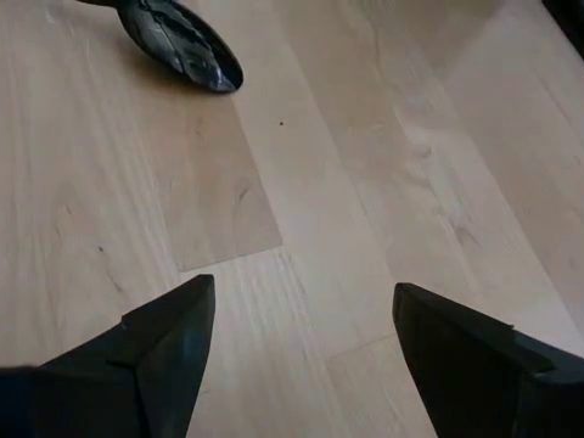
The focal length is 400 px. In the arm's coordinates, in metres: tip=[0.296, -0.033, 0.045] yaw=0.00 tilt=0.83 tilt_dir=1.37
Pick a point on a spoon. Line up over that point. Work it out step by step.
Spoon: at (167, 29)
Where the gripper would land: (268, 326)
Gap right in the image ≈ -0.055 m
Gap up in the image ≈ 0.131 m
Image right, in the arm's axes = (cos(yaw), sin(yaw)) = (cos(0.00), sin(0.00)) = (1.000, 0.000)
Image up, in the arm's axes = (-sin(yaw), cos(yaw)) = (0.000, 1.000)
Move = gap right × image right + gap up × image up = -0.055 × (1.000, 0.000) + 0.131 × (0.000, 1.000) = (-0.055, 0.131) m
Target = tip + move = (0.296, -0.033) + (-0.055, 0.131) = (0.241, 0.098) m
Distance to move = √((-0.055)² + 0.131²) = 0.142 m
Lined up before the move (within 0.02 m)? 0.142 ≥ 0.02, so no
